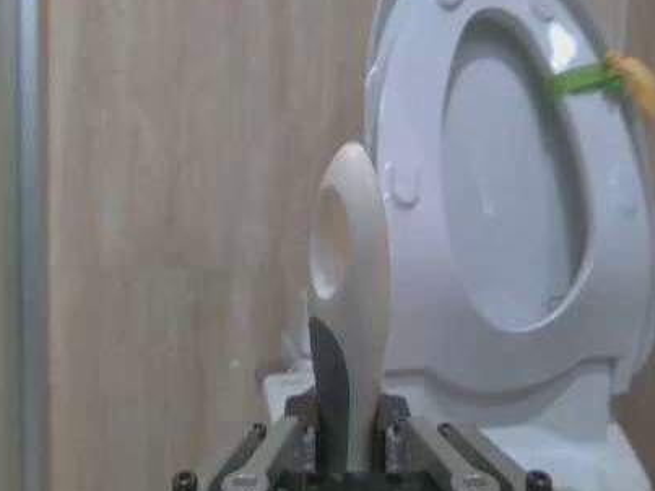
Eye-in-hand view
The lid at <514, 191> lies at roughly 69.1 cm from the camera.
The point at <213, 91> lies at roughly 86.4 cm from the camera.
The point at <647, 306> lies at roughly 66.3 cm from the camera.
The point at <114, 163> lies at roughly 83.3 cm from the camera.
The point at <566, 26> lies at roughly 68.4 cm from the camera.
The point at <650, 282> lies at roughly 65.7 cm from the camera.
